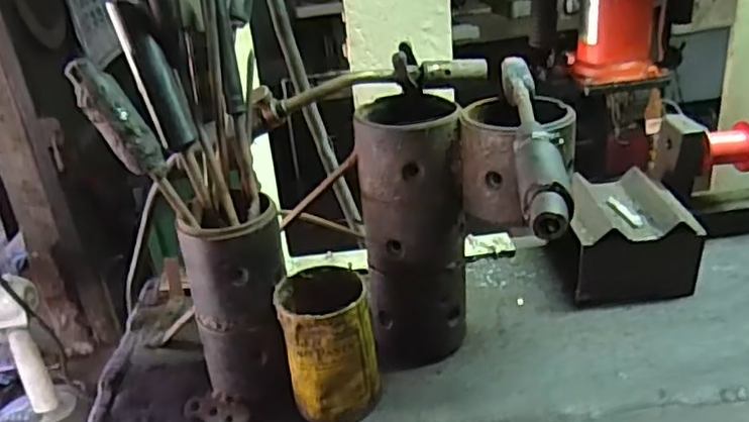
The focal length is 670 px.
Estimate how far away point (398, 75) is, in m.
0.58
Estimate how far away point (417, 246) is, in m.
0.57
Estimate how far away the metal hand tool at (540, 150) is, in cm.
48.1
